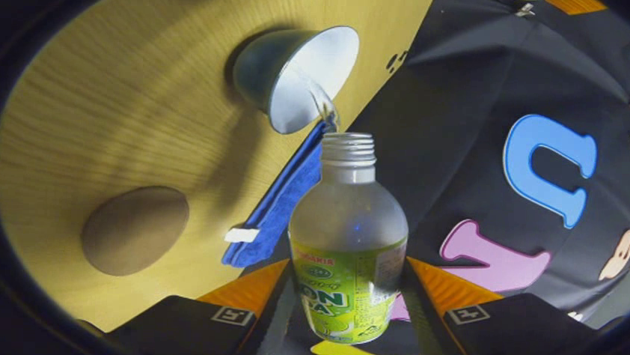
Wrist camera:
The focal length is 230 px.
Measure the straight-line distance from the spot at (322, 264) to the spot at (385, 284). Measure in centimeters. 4.0 cm
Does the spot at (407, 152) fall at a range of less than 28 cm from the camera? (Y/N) N
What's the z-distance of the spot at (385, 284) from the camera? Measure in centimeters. 10.8 cm
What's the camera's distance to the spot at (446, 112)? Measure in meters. 0.468 m
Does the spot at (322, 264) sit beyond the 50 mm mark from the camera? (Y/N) Y
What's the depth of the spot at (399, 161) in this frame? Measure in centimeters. 47.8 cm
